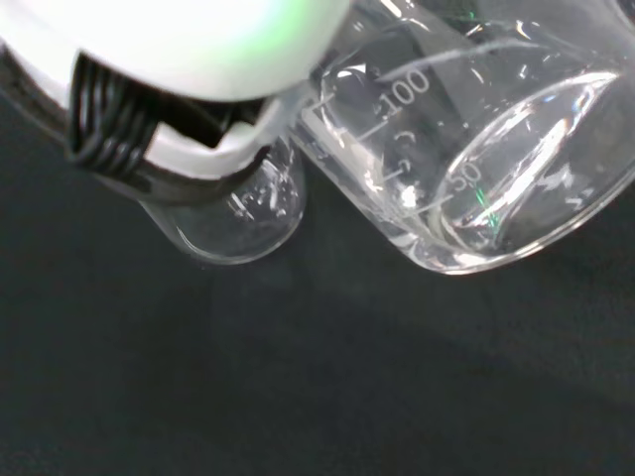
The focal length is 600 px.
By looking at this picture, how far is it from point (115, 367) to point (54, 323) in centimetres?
3.5

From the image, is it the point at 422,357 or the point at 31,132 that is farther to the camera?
the point at 31,132

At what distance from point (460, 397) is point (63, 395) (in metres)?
0.152

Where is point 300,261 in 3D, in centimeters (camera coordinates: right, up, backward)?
(-0.8, -0.9, -25.1)

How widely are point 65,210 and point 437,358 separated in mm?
174

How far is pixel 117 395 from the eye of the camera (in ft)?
0.771

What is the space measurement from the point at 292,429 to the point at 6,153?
191 millimetres

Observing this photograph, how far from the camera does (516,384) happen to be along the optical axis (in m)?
0.222

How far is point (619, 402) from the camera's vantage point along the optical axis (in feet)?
0.708

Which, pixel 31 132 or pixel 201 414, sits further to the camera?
pixel 31 132

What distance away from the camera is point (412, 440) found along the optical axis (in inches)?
8.56

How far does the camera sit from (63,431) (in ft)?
0.757

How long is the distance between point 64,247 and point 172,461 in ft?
0.347

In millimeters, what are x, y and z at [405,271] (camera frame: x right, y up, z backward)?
(34, -13, -245)

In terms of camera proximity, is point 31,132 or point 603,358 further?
point 31,132

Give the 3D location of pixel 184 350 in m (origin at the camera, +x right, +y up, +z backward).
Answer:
(-0.054, -0.044, -0.240)

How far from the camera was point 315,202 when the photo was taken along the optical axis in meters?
0.262

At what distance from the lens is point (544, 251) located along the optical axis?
24.1 centimetres

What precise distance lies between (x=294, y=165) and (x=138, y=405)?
11.9 centimetres

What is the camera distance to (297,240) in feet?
0.838

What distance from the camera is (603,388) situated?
0.218m
